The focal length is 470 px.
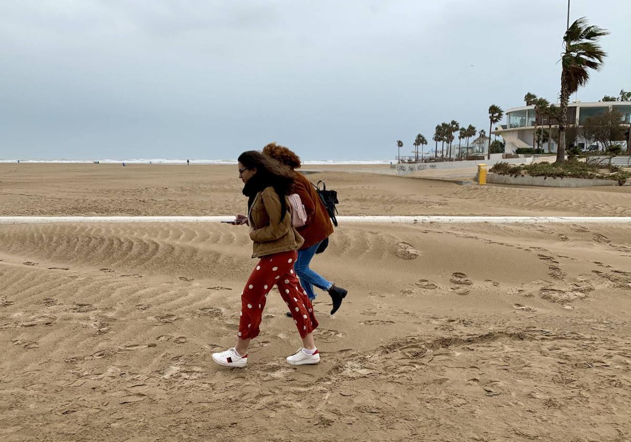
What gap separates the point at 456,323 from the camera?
459cm

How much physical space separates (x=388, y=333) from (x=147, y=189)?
18774 millimetres

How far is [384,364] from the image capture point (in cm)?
362

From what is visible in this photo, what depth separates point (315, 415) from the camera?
2891mm

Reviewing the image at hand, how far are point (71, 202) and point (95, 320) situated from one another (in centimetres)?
1239

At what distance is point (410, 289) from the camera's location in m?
5.94

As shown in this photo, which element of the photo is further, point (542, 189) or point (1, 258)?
point (542, 189)

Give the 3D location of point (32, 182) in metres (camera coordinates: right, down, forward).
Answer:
(-14.93, -2.01, 24.66)

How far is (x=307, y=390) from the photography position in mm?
3244

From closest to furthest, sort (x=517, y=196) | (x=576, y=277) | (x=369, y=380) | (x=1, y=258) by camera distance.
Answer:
(x=369, y=380)
(x=576, y=277)
(x=1, y=258)
(x=517, y=196)

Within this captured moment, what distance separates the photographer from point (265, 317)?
4832mm

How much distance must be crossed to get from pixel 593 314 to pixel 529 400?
7.79 feet

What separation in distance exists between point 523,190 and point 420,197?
11.8 feet

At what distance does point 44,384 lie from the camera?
333 cm

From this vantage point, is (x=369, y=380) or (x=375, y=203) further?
(x=375, y=203)

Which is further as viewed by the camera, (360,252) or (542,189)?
(542,189)

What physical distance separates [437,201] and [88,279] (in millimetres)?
11883

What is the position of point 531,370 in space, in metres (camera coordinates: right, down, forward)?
(1.58, 1.09, 3.41)

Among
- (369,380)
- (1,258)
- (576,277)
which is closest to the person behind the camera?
(369,380)

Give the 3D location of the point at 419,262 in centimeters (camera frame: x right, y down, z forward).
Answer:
(154, 61, 692)

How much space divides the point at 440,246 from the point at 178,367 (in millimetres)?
4902

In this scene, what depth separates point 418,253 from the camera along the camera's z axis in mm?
7188

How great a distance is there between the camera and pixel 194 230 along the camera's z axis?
8828 mm
